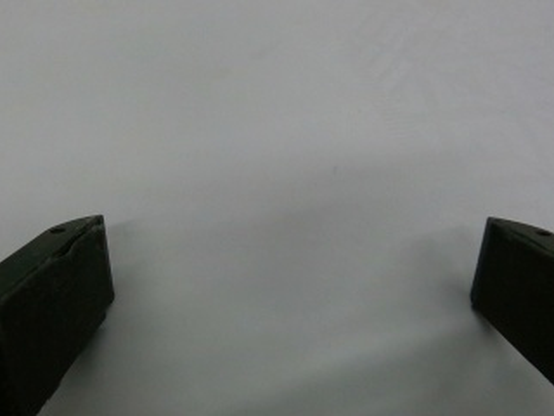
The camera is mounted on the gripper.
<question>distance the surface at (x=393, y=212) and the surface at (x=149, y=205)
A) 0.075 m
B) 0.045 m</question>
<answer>A</answer>
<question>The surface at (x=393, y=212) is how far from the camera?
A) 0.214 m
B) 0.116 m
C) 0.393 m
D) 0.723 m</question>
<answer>B</answer>
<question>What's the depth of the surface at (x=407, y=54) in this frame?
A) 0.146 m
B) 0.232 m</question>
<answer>A</answer>
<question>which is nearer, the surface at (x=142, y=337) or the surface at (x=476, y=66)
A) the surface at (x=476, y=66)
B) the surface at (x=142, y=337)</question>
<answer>B</answer>
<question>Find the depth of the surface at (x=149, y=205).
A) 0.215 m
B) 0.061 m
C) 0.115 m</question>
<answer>C</answer>
